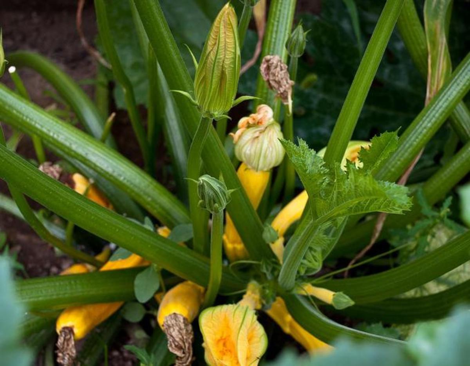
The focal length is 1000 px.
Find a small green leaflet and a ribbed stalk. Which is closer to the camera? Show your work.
Small green leaflet: at (338, 198), depth ≈ 81.6 cm
Ribbed stalk: at (192, 186), depth ≈ 94.3 cm
Comparison: 81.6 < 94.3
Closer: small green leaflet
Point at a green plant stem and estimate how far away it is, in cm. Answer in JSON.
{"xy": [289, 135], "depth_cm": 100.1}
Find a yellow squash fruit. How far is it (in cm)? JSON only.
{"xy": [255, 197], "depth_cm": 102.5}
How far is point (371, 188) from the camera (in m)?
0.783
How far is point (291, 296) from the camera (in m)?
0.995
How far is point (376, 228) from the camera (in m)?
1.055
